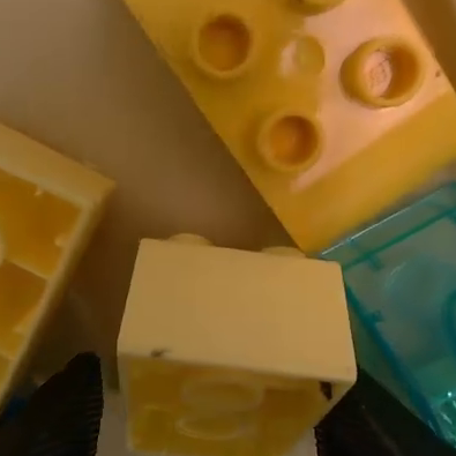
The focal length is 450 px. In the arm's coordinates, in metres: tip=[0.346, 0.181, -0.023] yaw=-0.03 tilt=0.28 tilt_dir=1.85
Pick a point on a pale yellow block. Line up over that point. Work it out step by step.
Pale yellow block: at (236, 315)
Going straight down, the gripper lands at: (207, 373)
Gap right in the picture ≈ 0.006 m
Gap up in the picture ≈ 0.024 m
Picture right, in the arm's axes = (cos(yaw), sin(yaw)) = (cos(-0.03), sin(-0.03)) = (1.000, -0.030)
Picture up, in the arm's axes = (-sin(yaw), cos(yaw)) = (0.030, 1.000)
Move = gap right · picture right + gap up · picture up = 0.006 · (1.000, -0.030) + 0.024 · (0.030, 1.000) = (0.007, 0.024) m
Target = tip + move = (0.346, 0.181) + (0.007, 0.024) = (0.353, 0.205) m
Length of the move = √(0.007² + 0.024²) = 0.025 m
Lined up already (within 0.02 m)? 0.025 ≥ 0.02, so no
